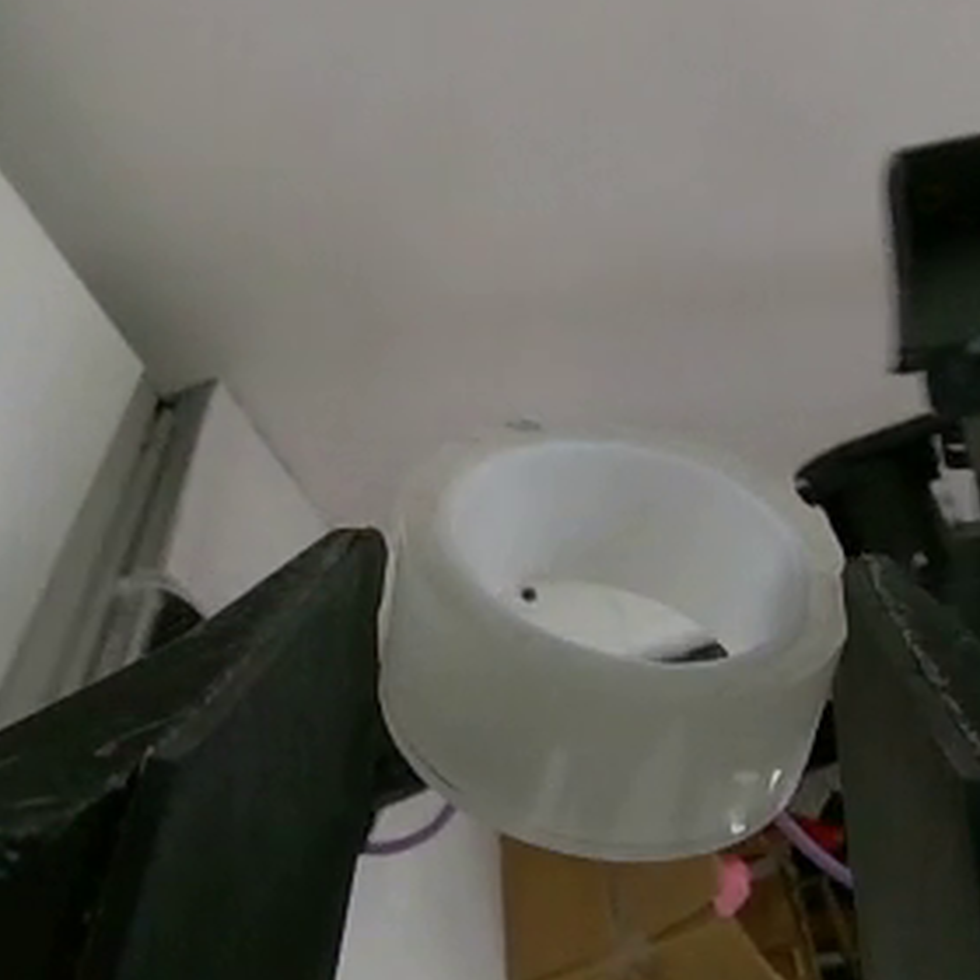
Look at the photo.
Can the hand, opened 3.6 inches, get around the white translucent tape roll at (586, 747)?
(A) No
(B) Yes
(B) Yes
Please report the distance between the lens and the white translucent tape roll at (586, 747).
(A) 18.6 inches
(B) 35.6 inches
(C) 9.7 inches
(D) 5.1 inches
(D) 5.1 inches
